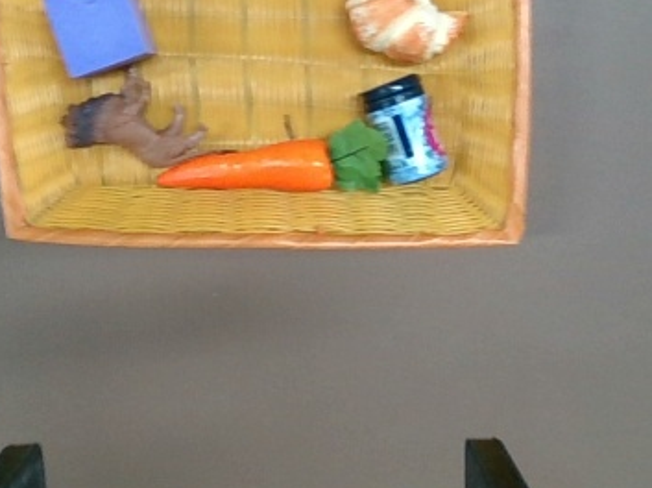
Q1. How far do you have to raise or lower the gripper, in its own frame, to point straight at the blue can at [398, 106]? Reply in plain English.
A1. In the gripper's frame, the vertical correction needed to align with the blue can at [398, 106] is 8.0 cm up.

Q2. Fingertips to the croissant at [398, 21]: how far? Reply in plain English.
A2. The separation between the fingertips and the croissant at [398, 21] measures 42.5 cm.

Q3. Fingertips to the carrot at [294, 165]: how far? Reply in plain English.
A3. The separation between the fingertips and the carrot at [294, 165] measures 41.3 cm.

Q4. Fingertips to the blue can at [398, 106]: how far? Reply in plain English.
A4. The separation between the fingertips and the blue can at [398, 106] measures 41.2 cm.

